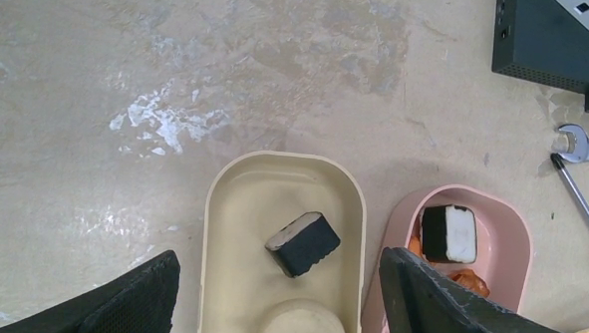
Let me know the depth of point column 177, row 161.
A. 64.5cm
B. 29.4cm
B
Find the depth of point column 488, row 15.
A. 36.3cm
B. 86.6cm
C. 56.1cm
A
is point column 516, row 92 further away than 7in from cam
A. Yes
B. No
A
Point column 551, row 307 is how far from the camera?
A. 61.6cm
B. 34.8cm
B
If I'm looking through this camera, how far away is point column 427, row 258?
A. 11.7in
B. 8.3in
A
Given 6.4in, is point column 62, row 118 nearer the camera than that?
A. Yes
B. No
B
